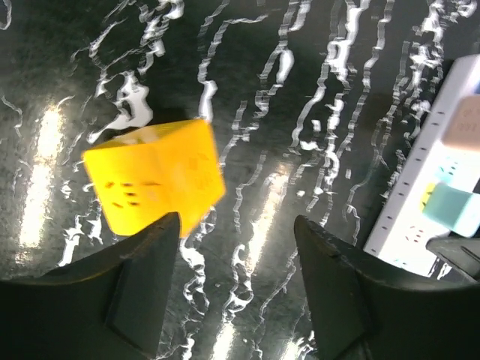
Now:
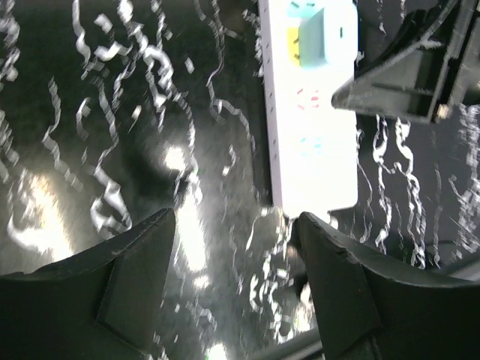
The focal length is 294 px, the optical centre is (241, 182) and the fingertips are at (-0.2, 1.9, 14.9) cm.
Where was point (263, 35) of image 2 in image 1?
[403, 173]
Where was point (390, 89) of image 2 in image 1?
[472, 257]
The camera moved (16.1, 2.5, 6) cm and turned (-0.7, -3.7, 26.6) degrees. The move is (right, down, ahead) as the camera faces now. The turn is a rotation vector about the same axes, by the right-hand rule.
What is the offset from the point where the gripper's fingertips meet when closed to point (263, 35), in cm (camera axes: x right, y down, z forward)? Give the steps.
Match in image 1: (403, 173)
Lens distortion: small
With the camera's turn undone = (403, 173) rotated by (0.7, 3.7, -26.6) degrees = (405, 90)
Shift in x = 405 - 263 = 142 px
Pixels from centre = 405 - 241 = 164 px
Depth = (focal length * move right - pixels from centre * move ahead) / shift = (294 * 16.1 - 164 * 6) / 142 = (4733.4 - 984) / 142 = 3749.4 / 142 = 26.4 cm
Right of the camera: about 2.0 cm
Down from the camera: about -13.4 cm
From the fingertips = (right, down, depth) - fingertips = (2.0, -13.4, 26.4) - (-0.2, 1.9, 14.9) = (2.2, -15.3, 11.5) cm
Between the fingers? no
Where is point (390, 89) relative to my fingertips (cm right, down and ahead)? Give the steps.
Match in image 1: (472, 257)
Lens distortion: small
With the camera's turn undone = (472, 257) rotated by (0.7, 3.7, -26.6) degrees = (513, 135)
Shift in x = 513 - 390 = 123 px
Pixels from centre = 513 - 241 = 272 px
Depth = (focal length * move right - pixels from centre * move ahead) / shift = (294 * 16.1 - 272 * 6) / 123 = (4733.4 - 1632) / 123 = 3101.4 / 123 = 25.2 cm
Right of the camera: about 13.0 cm
Down from the camera: about -8.1 cm
From the fingertips = (right, down, depth) - fingertips = (13.0, -8.1, 25.2) - (-0.2, 1.9, 14.9) = (13.2, -10.0, 10.3) cm
Between the fingers? no
